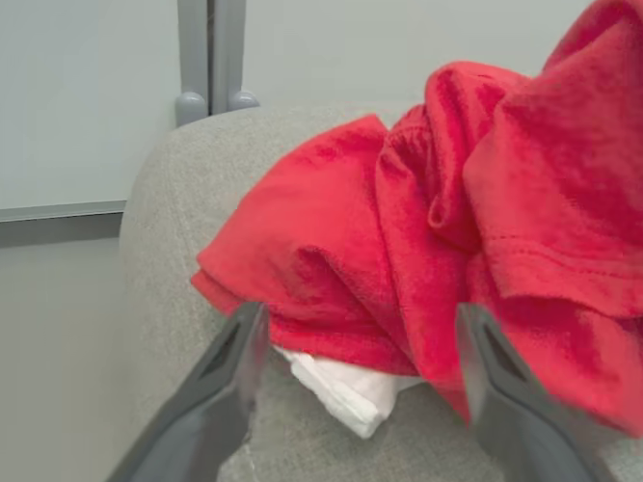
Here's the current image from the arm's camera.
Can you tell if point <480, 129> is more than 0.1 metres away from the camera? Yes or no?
yes
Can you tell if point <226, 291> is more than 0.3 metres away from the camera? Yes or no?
no
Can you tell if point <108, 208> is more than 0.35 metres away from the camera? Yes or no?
yes
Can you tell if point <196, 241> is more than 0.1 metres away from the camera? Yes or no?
yes
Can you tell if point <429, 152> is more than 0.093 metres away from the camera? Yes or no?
yes
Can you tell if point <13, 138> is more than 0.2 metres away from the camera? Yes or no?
yes
